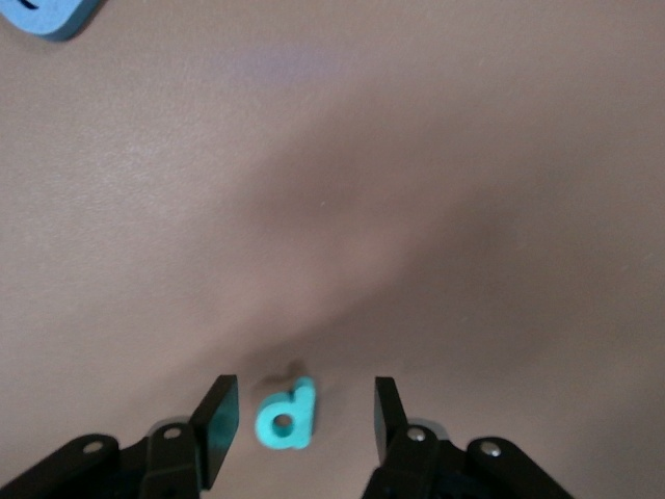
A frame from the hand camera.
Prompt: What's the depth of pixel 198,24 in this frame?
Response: Around 15.1 centimetres.

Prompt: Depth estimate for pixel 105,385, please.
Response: Around 17.5 centimetres.

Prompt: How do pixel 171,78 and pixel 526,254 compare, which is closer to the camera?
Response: Pixel 171,78.

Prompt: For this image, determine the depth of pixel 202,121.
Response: Around 15.8 centimetres.

